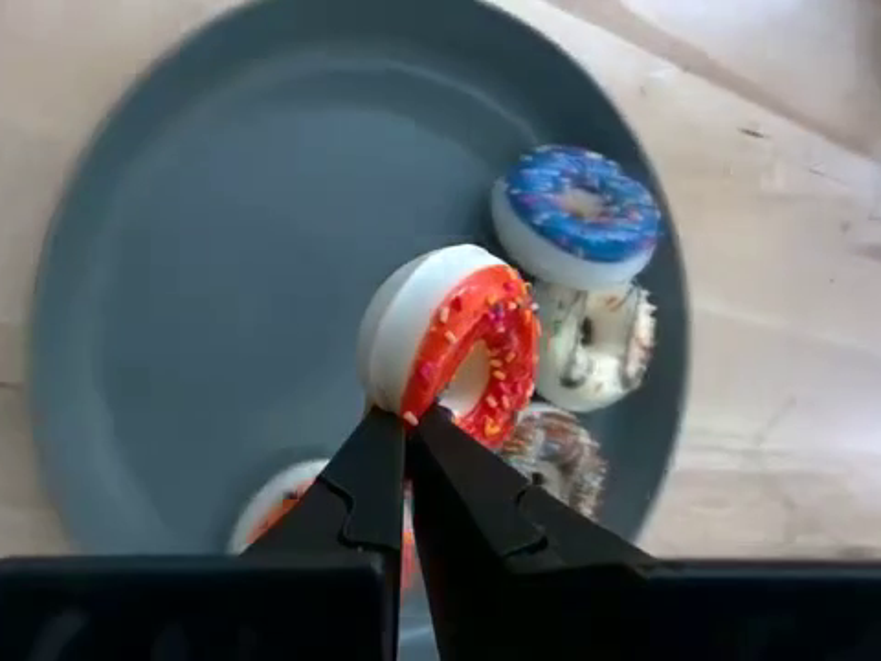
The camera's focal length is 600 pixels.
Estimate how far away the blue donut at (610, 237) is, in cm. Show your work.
Actual size ≈ 4.7 cm
Edge pixels: (518, 161), (651, 246)
Apparent size = sqrt((651 - 518)^2 + (246 - 161)^2) = 158 px
Depth = focal length * actual size / apparent size = 600 * 4.7 / 158 = 17.8 cm
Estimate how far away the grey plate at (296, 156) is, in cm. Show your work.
Actual size ≈ 17.1 cm
Edge pixels: (36, 429), (529, 32)
Apparent size = sqrt((529 - 36)^2 + (429 - 32)^2) = 633 px
Depth = focal length * actual size / apparent size = 600 * 17.1 / 633 = 16.2 cm
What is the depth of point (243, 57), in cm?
14.9
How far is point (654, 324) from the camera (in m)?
0.203
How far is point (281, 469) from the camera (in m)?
0.167
